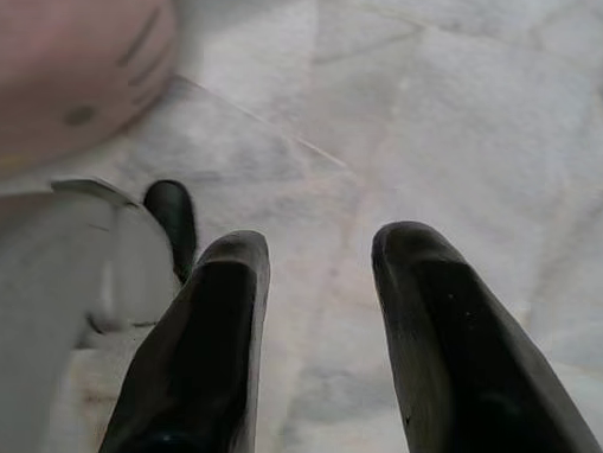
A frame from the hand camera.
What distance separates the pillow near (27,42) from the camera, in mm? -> The distance between the lens and the pillow near (27,42) is 331 mm.
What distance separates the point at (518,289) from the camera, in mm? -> The distance between the lens and the point at (518,289) is 654 mm.
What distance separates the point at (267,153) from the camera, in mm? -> The distance between the lens and the point at (267,153) is 598 mm.
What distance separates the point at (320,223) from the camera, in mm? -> The distance between the lens and the point at (320,223) is 619 mm.
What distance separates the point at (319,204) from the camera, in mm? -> The distance between the lens and the point at (319,204) is 614 mm.
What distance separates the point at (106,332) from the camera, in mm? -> The distance between the lens and the point at (106,332) is 232 mm.
